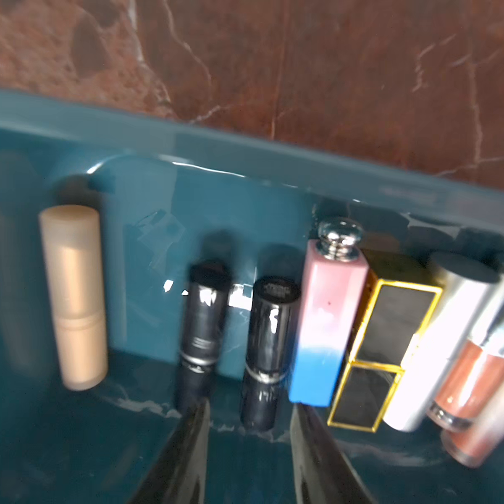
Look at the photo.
The depth of the storage box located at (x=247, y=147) is 4.4 centimeters.
The depth of the black lipstick is 12.0 centimeters.
Before approaching the storage box, the arm must first move 0.1 centimeters left and 8.2 centimeters up.
Lining my fingers up with the black lipstick takes a sideways move of 0.7 centimeters right.
